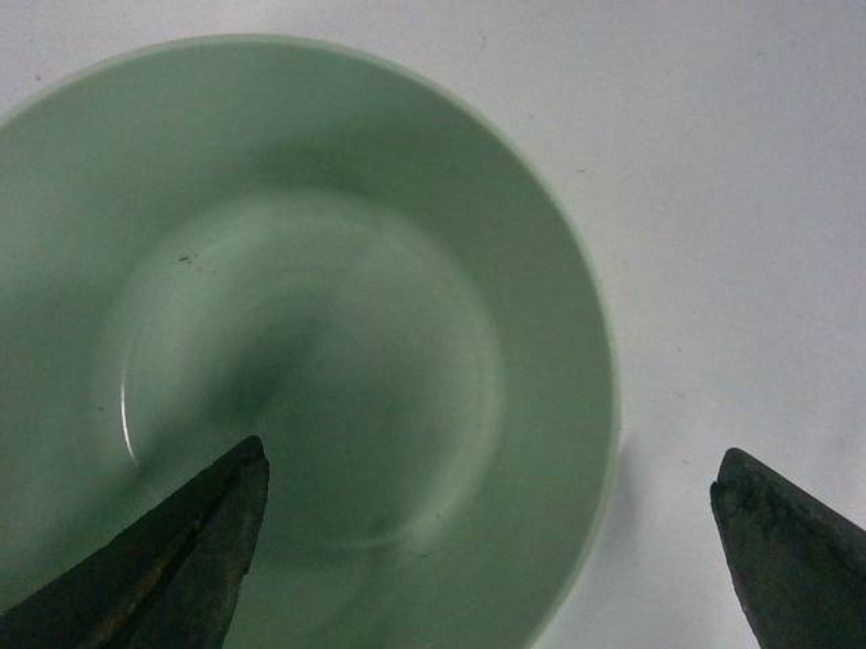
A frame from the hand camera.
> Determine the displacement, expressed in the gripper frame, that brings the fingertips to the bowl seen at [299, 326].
Left 4.4cm, up 0.7cm and forward 3.7cm
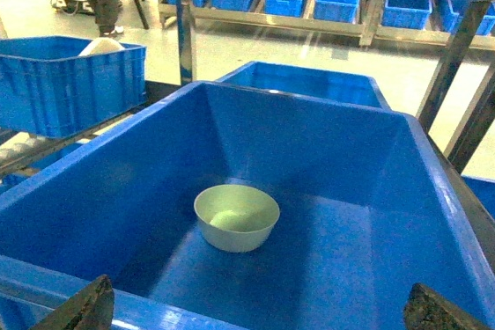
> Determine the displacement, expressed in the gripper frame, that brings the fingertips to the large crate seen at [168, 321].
Left 4.0cm, down 6.8cm and forward 4.9cm
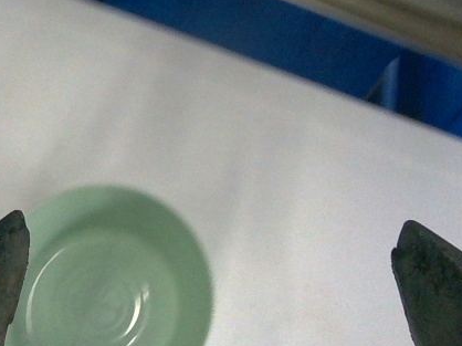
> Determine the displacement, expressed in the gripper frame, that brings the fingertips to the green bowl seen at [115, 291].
Left 4.7cm, down 16.0cm and forward 11.4cm
